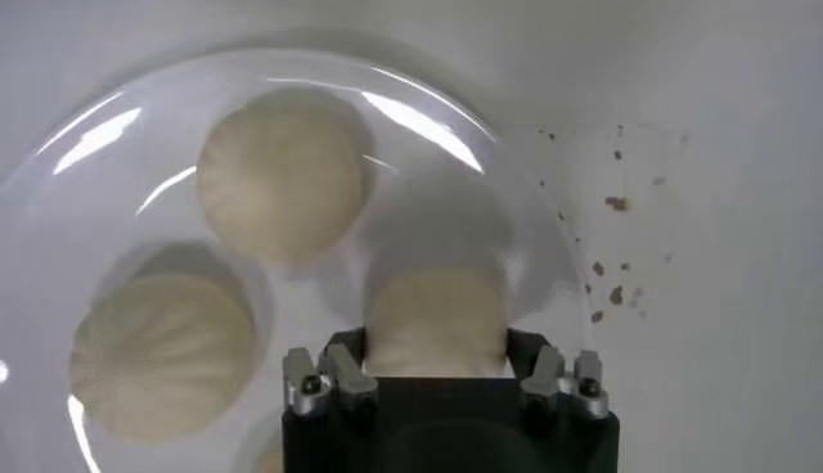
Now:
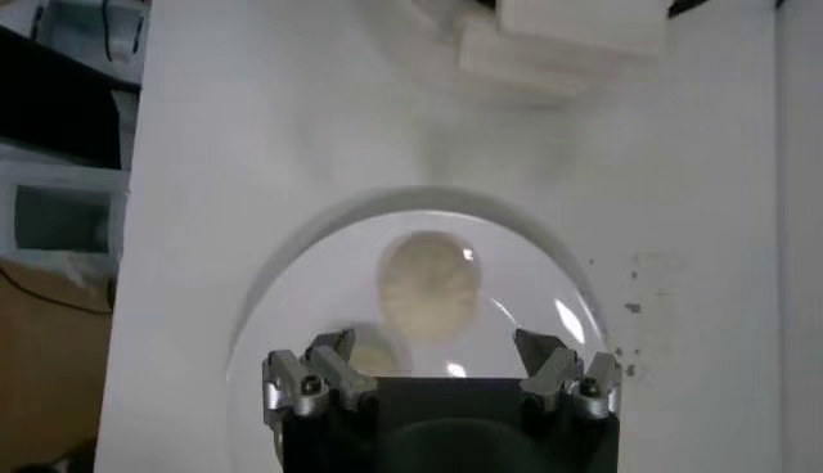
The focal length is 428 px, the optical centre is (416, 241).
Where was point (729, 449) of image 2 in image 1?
[759, 397]
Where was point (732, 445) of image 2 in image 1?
[762, 392]
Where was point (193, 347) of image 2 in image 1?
out of view
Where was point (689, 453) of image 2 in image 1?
[703, 406]
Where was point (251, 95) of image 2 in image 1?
out of view
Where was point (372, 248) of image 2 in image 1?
[198, 122]
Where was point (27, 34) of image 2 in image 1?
out of view
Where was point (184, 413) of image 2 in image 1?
out of view
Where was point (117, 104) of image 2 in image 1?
out of view
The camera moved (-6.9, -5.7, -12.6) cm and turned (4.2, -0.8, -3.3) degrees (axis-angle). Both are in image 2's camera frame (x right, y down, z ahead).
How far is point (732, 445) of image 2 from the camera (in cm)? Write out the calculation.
Match in image 1: (762, 392)
Lens distortion: small
Corrected for the turn = (762, 392) rotated by (-4.2, 0.8, 3.3) degrees = (772, 451)
Shift in x = 772 − 732 = 40 px
Pixels from centre = 772 − 416 = 356 px
Depth = (focal length × move right − pixels from centre × move ahead) ÷ shift = (428 × (-6.9) − 356 × (-12.6)) ÷ 40 = (-2953.2 − (-4485.6)) ÷ 40 = 1532.4 ÷ 40 = 38.3 cm
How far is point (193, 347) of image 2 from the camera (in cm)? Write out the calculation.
Match in image 1: out of view, so can't triangulate
Estimated depth ≈ 34.3 cm
